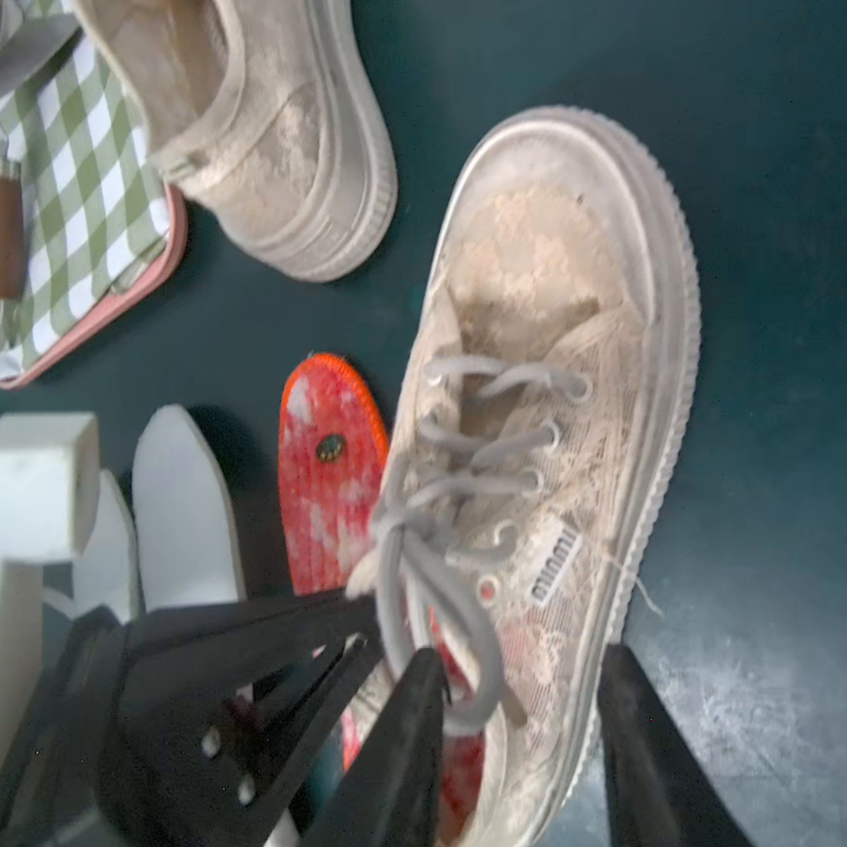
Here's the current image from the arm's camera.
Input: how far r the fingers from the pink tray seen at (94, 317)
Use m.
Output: Around 0.366 meters
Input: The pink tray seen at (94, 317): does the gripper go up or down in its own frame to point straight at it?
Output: Down
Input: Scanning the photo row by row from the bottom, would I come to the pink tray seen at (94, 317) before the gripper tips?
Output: No
